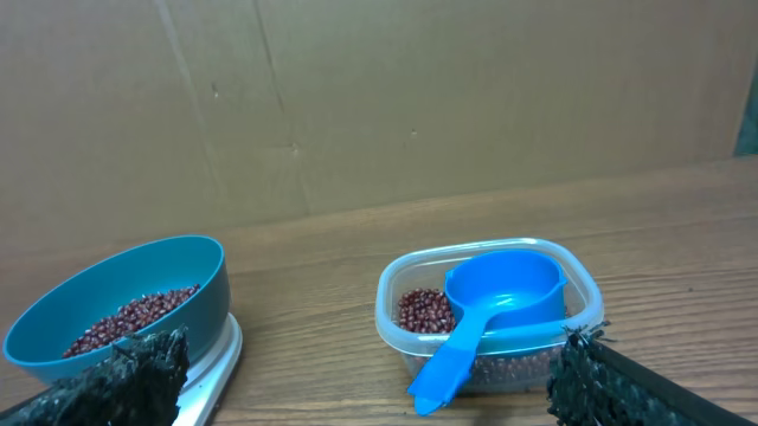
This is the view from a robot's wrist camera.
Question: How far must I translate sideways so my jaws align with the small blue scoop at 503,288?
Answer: The side-to-side move that centers the gripper on the small blue scoop at 503,288 is 11.1cm right.

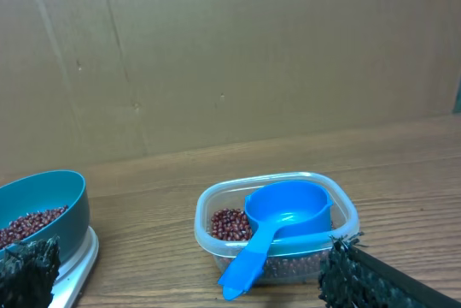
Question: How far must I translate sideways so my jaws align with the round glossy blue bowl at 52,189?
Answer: The side-to-side move that centers the gripper on the round glossy blue bowl at 52,189 is 20.9cm left.

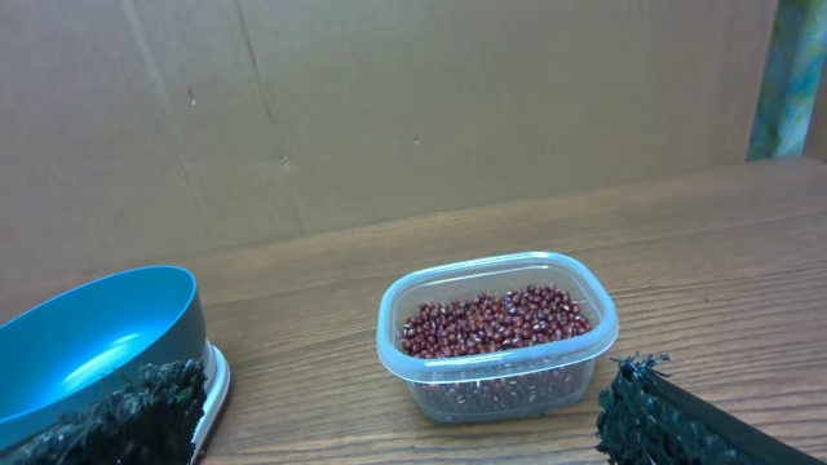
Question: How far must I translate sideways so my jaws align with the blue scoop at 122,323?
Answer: The side-to-side move that centers the gripper on the blue scoop at 122,323 is 26.7cm left.

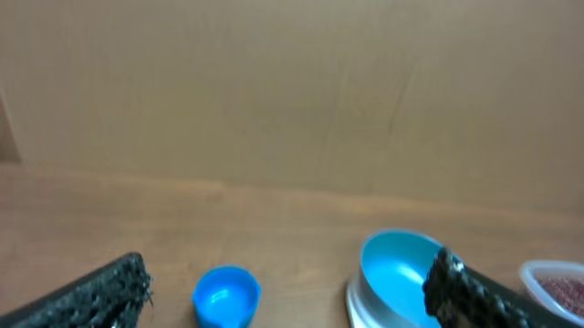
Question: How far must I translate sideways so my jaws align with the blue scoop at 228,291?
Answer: The side-to-side move that centers the gripper on the blue scoop at 228,291 is 9.9cm left.

